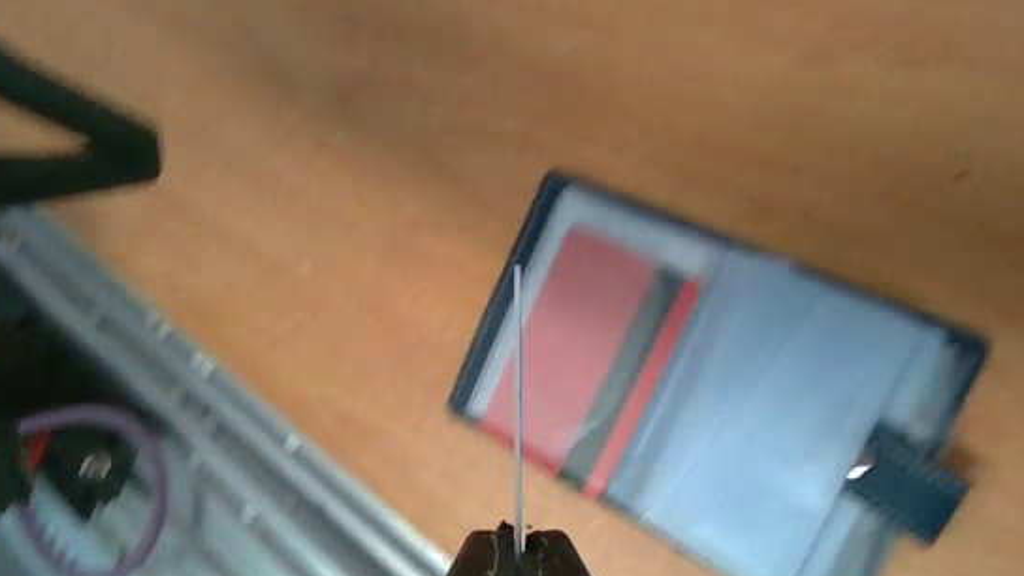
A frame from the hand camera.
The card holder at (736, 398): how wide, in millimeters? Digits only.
98
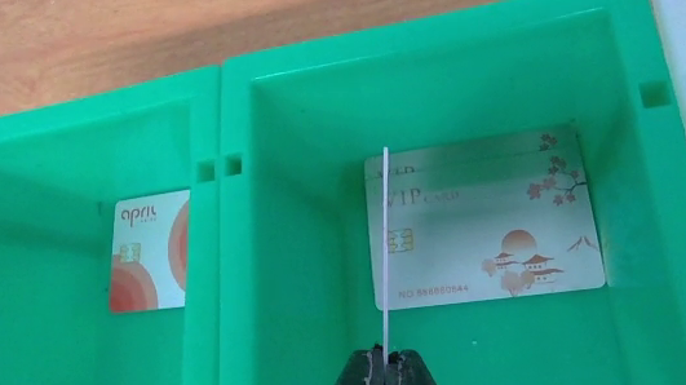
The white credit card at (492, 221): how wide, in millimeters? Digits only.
76
